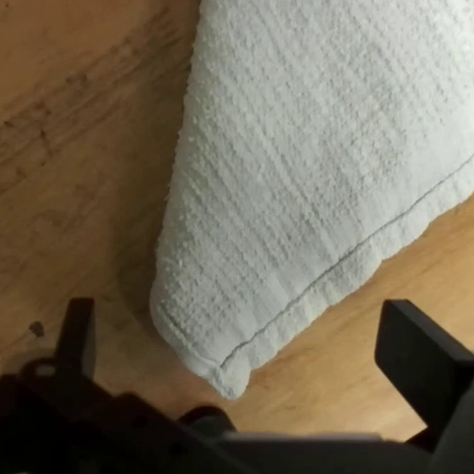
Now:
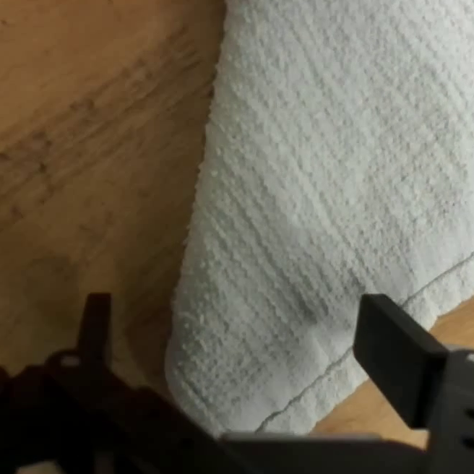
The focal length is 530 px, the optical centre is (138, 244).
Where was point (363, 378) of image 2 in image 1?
[319, 316]
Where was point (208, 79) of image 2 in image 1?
[186, 56]
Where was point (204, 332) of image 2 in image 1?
[182, 274]
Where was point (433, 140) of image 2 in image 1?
[378, 109]
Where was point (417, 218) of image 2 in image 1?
[364, 176]
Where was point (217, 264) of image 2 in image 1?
[193, 217]
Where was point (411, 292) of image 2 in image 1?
[359, 240]
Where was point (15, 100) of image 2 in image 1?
[18, 75]
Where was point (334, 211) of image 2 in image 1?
[294, 170]
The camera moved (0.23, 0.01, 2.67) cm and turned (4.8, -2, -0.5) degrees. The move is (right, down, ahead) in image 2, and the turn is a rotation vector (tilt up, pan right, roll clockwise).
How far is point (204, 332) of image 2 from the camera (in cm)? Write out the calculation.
Same point in image 1: (182, 274)
Lens distortion: small
Without the rotation = (182, 274) rotated by (-4.8, 2, 0.5) degrees = (201, 320)
Shift in y = 320 - 332 = -12 px
Pixels from centre = 320 - 244 = 76 px
Depth = (focal length * move down - pixels from centre * move ahead) / shift = (530 * 0.01 - 76 * 2.67) / (-12) = (5.3 - 202.92) / (-12) = -197.62 / (-12) = 16.5 cm
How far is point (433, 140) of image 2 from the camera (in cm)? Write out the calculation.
Same point in image 1: (378, 109)
Lens distortion: small
Without the rotation = (378, 109) rotated by (-4.8, 2, 0.5) degrees = (397, 156)
Shift in x = 397 - 433 = -36 px
Pixels from centre = 397 - 138 = 259 px
Depth = (focal length * move right - pixels from centre * move ahead) / shift = (530 * 0.23 - 259 * 2.67) / (-36) = (121.9 - 691.53) / (-36) = -569.63 / (-36) = 15.8 cm
